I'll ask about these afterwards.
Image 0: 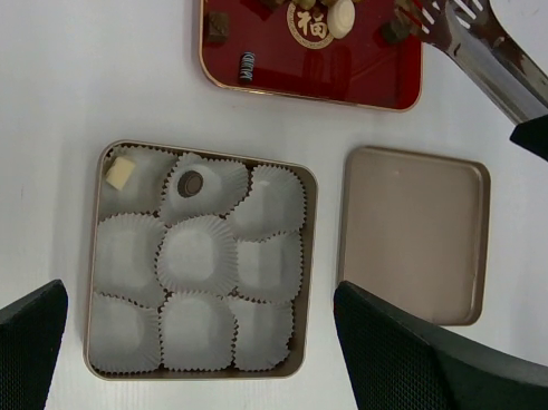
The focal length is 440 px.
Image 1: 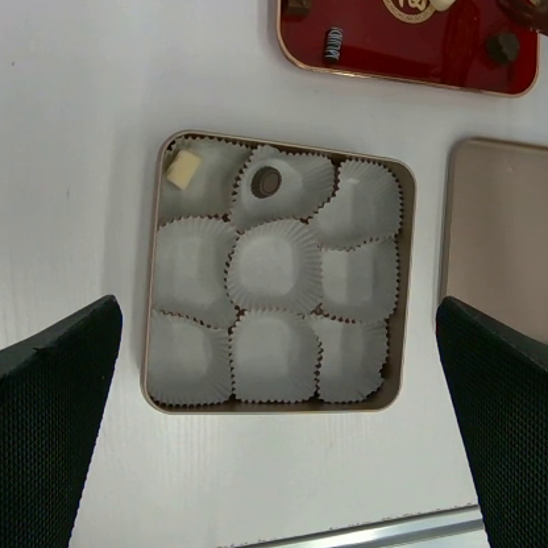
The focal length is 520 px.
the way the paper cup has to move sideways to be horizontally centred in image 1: right.
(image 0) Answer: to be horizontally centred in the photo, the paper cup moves right.
